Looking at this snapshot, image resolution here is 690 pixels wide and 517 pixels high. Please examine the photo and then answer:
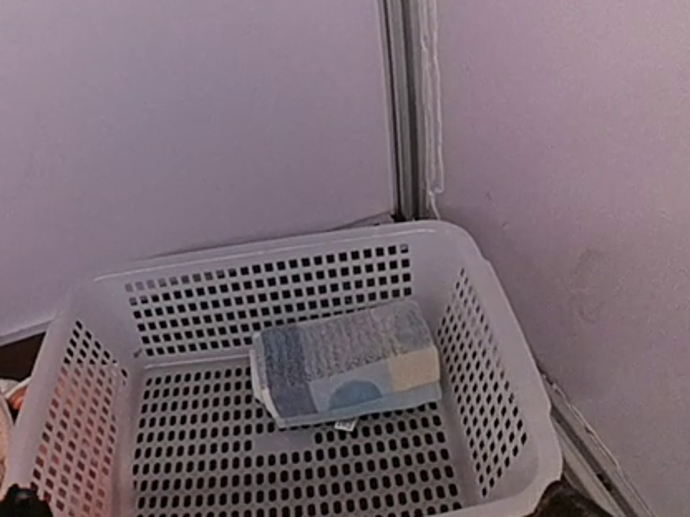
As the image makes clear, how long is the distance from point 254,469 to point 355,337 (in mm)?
132

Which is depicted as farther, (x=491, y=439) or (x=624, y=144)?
(x=491, y=439)

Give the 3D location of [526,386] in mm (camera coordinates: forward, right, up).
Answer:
(343, 117, -82)

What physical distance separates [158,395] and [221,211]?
207 millimetres

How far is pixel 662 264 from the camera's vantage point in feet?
1.094

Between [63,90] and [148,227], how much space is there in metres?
0.173

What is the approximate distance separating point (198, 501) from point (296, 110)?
0.376 m

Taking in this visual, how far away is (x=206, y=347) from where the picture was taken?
501 mm

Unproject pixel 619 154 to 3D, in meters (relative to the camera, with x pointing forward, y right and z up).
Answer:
(0.341, 0.184, 0.066)

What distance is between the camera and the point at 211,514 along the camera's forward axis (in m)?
0.392

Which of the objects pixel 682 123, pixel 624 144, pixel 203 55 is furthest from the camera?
pixel 203 55

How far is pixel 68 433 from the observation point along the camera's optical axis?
1.210 feet

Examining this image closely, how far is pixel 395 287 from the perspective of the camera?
48.7cm

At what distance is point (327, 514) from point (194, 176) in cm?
34.6

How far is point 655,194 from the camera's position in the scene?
1.050 feet

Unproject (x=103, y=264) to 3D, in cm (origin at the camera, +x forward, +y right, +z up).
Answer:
(56.5, -25.8, -0.8)

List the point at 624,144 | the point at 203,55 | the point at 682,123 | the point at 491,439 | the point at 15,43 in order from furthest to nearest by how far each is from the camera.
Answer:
the point at 203,55 → the point at 15,43 → the point at 491,439 → the point at 624,144 → the point at 682,123

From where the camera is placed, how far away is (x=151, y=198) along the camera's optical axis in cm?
54.3

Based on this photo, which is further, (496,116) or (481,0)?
(496,116)

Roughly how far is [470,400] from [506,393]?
0.207 feet

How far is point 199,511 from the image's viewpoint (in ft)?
1.281

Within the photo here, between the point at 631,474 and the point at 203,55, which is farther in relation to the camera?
the point at 203,55

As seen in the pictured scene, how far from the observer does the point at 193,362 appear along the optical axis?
0.499 metres
